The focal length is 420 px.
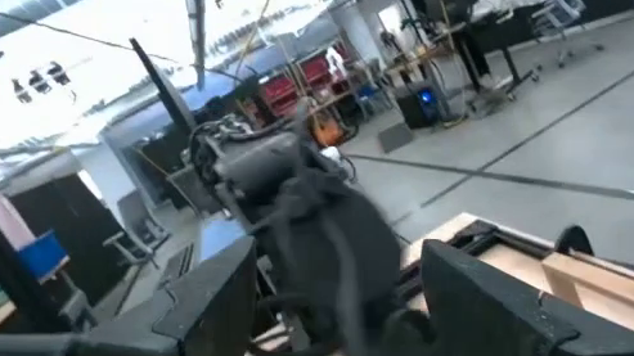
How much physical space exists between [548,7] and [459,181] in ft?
12.711

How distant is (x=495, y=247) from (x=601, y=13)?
6748 mm

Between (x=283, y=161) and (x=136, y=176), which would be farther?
(x=136, y=176)

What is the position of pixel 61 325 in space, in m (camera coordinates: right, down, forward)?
(-0.403, 0.232, 0.626)

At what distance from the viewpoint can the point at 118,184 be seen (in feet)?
16.088

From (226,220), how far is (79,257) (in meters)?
3.202

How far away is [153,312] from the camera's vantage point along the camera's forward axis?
65mm

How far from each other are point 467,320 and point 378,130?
20.707 ft

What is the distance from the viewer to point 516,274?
0.696 meters

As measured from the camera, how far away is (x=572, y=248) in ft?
2.162

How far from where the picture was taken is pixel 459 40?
573.5 cm

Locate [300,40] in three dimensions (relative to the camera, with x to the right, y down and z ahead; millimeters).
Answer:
(-234, -1867, 5665)

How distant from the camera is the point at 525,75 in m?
5.709

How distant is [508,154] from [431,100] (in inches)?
94.73

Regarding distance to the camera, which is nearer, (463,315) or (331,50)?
(463,315)

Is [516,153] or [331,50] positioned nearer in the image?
[516,153]

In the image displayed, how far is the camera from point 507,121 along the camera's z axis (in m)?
4.631

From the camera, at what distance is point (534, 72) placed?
5.719m

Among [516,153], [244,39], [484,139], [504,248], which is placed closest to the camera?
[504,248]

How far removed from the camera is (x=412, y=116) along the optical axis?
20.419 feet

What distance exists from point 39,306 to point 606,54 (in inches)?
249.58

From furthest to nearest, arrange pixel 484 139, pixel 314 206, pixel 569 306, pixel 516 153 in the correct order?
1. pixel 484 139
2. pixel 516 153
3. pixel 314 206
4. pixel 569 306

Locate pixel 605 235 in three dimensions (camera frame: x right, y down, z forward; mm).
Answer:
(1466, 296, 2144)
